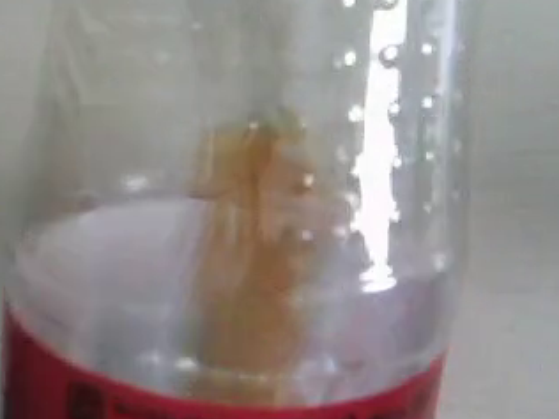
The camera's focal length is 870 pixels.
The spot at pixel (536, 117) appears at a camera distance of 141 mm.
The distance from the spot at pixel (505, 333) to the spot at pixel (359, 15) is 61 mm.
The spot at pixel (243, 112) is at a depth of 150 mm.
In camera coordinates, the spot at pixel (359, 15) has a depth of 137 mm.
